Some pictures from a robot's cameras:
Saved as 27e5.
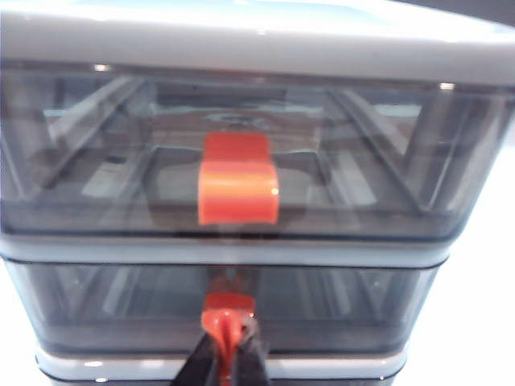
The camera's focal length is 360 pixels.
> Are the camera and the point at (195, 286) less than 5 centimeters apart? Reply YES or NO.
NO
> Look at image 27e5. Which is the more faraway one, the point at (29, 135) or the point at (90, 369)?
the point at (90, 369)
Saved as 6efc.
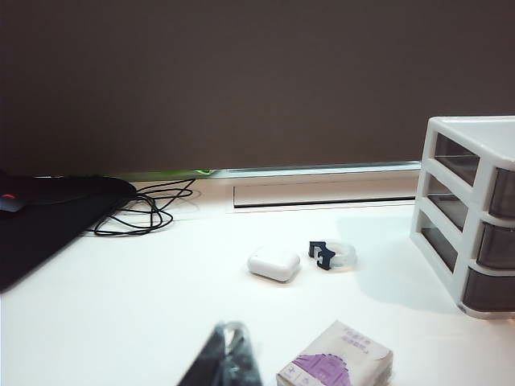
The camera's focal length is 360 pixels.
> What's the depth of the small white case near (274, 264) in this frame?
40.8 centimeters
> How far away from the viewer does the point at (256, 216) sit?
55.5 centimeters
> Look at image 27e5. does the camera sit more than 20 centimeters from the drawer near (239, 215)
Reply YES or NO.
NO
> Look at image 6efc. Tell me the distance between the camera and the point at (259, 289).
39.8 centimeters
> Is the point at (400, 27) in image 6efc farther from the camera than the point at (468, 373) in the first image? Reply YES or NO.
YES
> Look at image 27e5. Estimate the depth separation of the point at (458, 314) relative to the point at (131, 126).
14.2 centimeters
